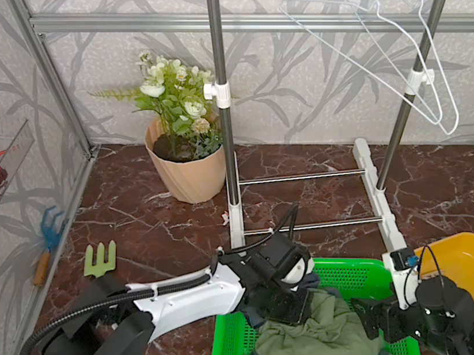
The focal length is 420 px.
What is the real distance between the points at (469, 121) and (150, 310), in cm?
106.7
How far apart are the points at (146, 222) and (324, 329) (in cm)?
52.1
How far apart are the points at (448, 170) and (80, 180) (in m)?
1.039
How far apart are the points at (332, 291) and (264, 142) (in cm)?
53.7
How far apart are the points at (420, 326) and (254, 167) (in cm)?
66.7
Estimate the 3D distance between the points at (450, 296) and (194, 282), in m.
0.341
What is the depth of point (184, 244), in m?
1.028
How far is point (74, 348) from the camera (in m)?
0.470
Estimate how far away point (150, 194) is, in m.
1.126
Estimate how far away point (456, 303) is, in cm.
55.1
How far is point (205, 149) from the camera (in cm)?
102.5
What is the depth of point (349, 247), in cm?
102.2
